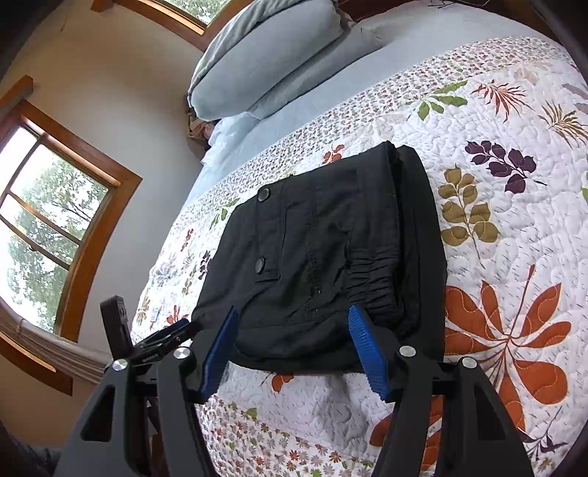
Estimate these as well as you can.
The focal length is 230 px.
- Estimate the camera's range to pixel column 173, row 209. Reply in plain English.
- Pixel column 173, row 209 sits 1615 millimetres from the camera.
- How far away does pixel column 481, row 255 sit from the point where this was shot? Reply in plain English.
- Relative to the camera, pixel column 481, row 255 sits at a depth of 141 millimetres.
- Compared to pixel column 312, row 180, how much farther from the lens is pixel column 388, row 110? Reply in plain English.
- The range offset of pixel column 388, row 110 beyond pixel column 312, row 180 is 111 millimetres.
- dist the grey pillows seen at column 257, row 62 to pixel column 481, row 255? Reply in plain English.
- The direct distance between the grey pillows seen at column 257, row 62 and pixel column 481, row 255 works out to 847 millimetres.
